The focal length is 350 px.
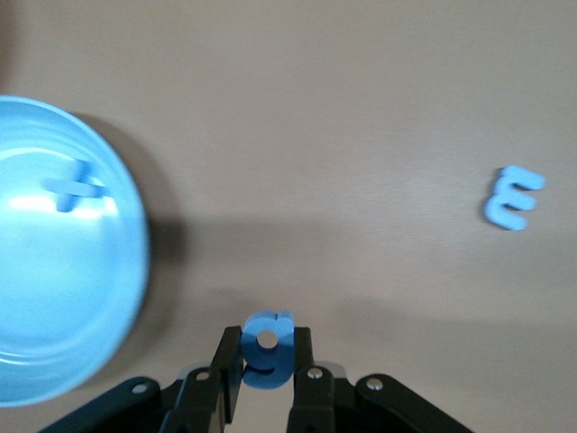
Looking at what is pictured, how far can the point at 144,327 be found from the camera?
236 millimetres

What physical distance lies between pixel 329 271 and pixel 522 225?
4.85 inches

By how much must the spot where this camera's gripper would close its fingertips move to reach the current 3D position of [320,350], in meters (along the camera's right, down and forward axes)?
(0.030, 0.027, 0.065)

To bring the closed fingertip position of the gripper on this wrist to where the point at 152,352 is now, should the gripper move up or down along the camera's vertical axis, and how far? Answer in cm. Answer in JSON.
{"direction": "down", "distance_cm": 3.2}

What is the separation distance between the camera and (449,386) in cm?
22.3

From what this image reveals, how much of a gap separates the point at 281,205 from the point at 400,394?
0.146 m

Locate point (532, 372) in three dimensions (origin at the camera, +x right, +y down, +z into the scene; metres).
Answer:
(0.154, 0.098, 0.220)

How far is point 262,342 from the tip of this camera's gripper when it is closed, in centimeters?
0.7

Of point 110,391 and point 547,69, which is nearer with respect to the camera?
point 110,391

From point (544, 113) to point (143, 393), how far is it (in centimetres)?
26.5

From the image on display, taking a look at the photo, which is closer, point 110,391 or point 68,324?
point 110,391

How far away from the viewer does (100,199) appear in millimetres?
229

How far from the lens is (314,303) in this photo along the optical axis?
0.229 m

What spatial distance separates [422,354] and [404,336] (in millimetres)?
16

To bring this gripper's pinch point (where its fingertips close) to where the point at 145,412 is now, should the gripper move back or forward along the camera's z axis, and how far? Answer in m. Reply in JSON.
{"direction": "back", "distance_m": 0.060}

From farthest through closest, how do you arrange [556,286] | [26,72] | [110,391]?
[26,72]
[556,286]
[110,391]

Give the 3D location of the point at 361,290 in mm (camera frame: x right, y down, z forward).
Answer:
(46, 47, 227)

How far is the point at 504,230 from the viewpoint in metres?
0.221

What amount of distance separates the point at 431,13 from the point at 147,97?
19.6 cm

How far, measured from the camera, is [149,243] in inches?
9.29

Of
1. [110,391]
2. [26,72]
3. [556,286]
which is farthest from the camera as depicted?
[26,72]

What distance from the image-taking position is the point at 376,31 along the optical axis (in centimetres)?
22.7

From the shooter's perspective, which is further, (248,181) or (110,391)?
(248,181)

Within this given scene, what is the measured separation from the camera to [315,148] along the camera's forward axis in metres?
0.229

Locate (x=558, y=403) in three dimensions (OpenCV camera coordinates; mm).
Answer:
(169, 117, 219)

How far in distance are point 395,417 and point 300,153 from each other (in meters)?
0.168

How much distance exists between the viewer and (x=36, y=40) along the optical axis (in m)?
0.242
